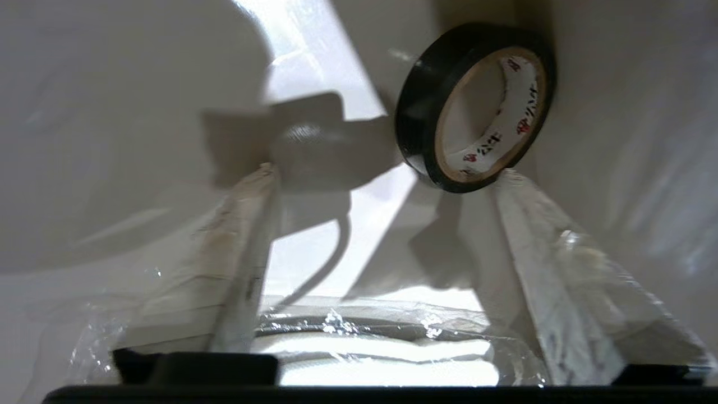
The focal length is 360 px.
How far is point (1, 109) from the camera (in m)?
0.090
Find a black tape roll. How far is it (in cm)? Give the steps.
Position in the image: (477, 44)
Edge pixels: (434, 182), (511, 28)
Apparent span = √((511 − 434)² + (182 − 28)²) = 172 px
Actual span ≈ 6.0 cm
Distance from the camera = focal length × actual span ÷ apparent span = 360 × 6.0 ÷ 172 = 12.6 cm
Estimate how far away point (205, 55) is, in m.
0.104
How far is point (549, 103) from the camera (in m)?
0.149
